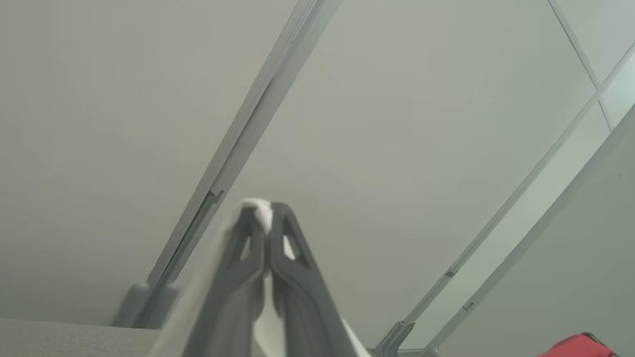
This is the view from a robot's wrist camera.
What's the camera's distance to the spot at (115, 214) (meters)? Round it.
0.59 meters
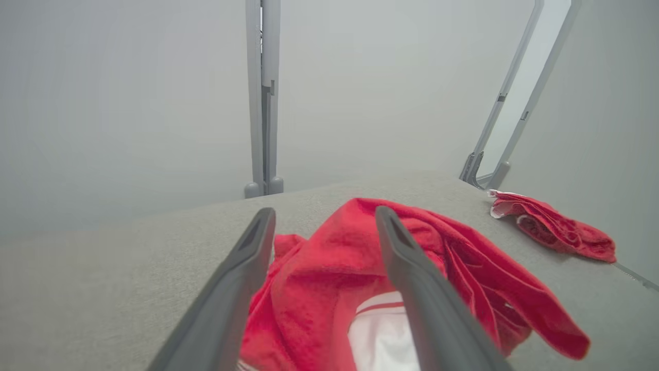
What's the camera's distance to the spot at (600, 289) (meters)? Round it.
0.31 meters
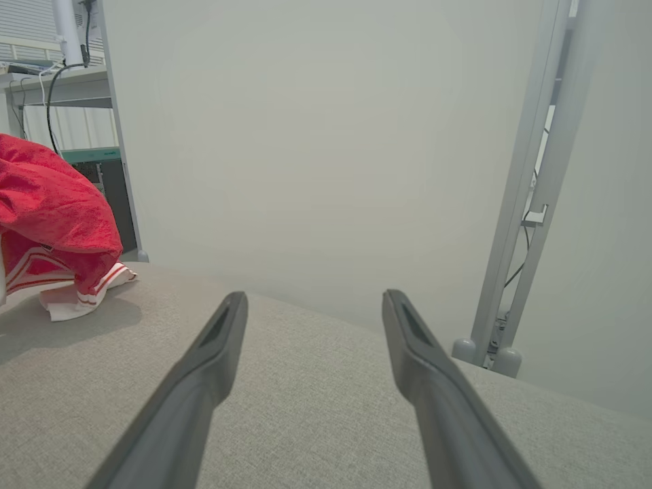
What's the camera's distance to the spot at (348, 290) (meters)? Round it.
0.69 meters
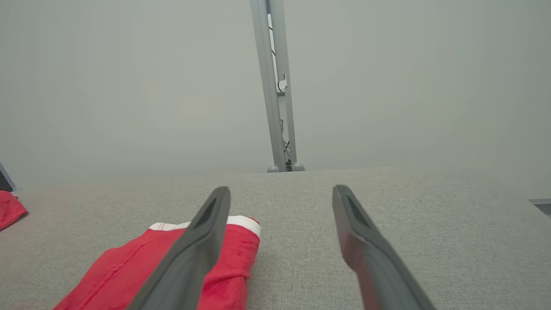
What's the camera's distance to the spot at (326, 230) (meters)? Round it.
0.29 meters
